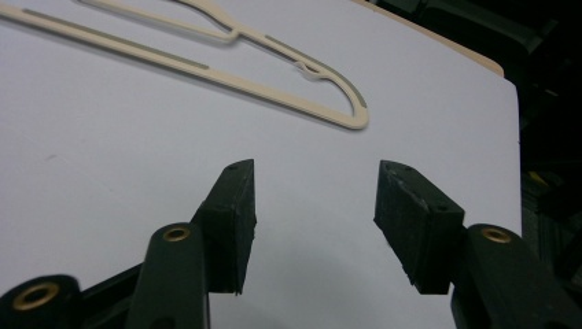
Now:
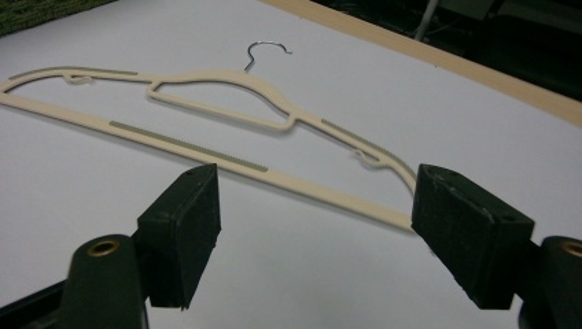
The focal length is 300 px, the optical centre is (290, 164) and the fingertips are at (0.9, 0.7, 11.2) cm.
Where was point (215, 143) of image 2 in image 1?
[152, 44]
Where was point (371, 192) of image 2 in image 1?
[311, 96]
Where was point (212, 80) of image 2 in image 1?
out of view
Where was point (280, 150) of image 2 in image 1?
[222, 56]
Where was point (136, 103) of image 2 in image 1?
[60, 3]
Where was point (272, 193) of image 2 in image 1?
[213, 89]
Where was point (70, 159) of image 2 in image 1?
out of view
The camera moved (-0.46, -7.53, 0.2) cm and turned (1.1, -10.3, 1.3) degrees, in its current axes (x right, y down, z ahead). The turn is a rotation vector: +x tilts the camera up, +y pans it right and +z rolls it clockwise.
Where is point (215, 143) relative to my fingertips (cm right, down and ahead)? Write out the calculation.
In image 1: (152, 44)
Lens distortion: small
With the camera's turn undone = (152, 44) rotated by (-1.1, 10.3, -1.3) degrees = (211, 60)
Parallax in y = 60 - 143 = -83 px
Pixels from centre = 60 - 164 = -104 px
Depth = (focal length · move down - pixels from centre · move ahead) / parallax = (300 · (-7.53) - (-104) · 0.2) / (-83) = (-2259 - (-20.8)) / (-83) = -2238.2 / (-83) = 27.0 cm
Right of the camera = (x - centre x) · depth / focal length = (215 - 290) · 27.0 / 300 = -6.8 cm
Down from the camera = (y - centre y) · depth / focal length = (143 - 164) · 27.0 / 300 = -1.9 cm
Offset = (right, down, depth) - fingertips = (-6.8, -1.9, 27.0) - (0.9, 0.7, 11.2) = (-7.7, -2.6, 15.8) cm
Between the fingers? no
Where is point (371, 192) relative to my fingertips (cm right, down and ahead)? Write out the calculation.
In image 1: (311, 96)
Lens distortion: small
With the camera's turn undone = (311, 96) rotated by (-1.1, 10.3, -1.3) degrees = (365, 99)
Parallax in y = 99 - 192 = -93 px
Pixels from centre = 99 - 164 = -65 px
Depth = (focal length · move down - pixels from centre · move ahead) / parallax = (300 · (-7.53) - (-65) · 0.2) / (-93) = (-2259 - (-13)) / (-93) = -2246 / (-93) = 24.2 cm
Right of the camera = (x - centre x) · depth / focal length = (371 - 290) · 24.2 / 300 = 6.5 cm
Down from the camera = (y - centre y) · depth / focal length = (192 - 164) · 24.2 / 300 = 2.3 cm
Offset = (right, down, depth) - fingertips = (6.5, 2.3, 24.2) - (0.9, 0.7, 11.2) = (5.6, 1.6, 13.0) cm
Between the fingers? no
